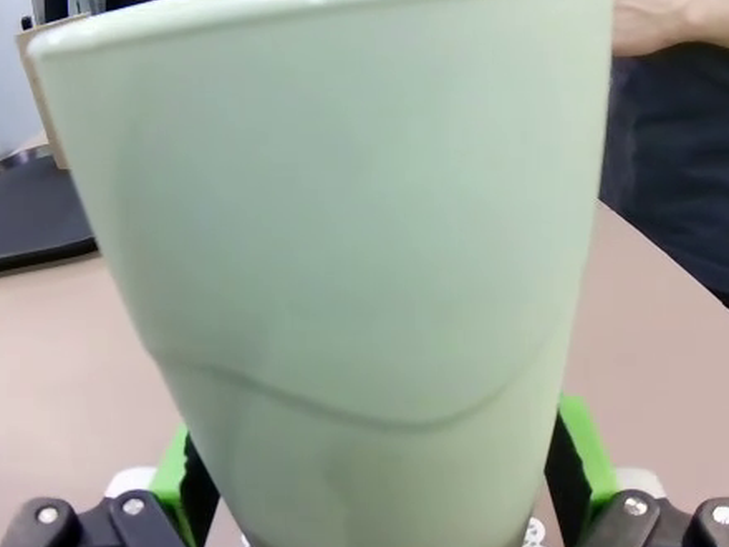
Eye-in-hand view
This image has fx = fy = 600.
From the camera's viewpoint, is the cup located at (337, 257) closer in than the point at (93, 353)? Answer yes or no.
Yes.

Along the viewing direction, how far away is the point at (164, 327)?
That's 7.5 cm.

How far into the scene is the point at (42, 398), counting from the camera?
I'd estimate 25.7 cm.

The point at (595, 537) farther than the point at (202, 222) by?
2.3 cm.

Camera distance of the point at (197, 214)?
Close to 6.1 cm.

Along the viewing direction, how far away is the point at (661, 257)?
Roughly 30.3 cm from the viewpoint.

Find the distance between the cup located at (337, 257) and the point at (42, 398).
Somewhere around 25.6 cm.

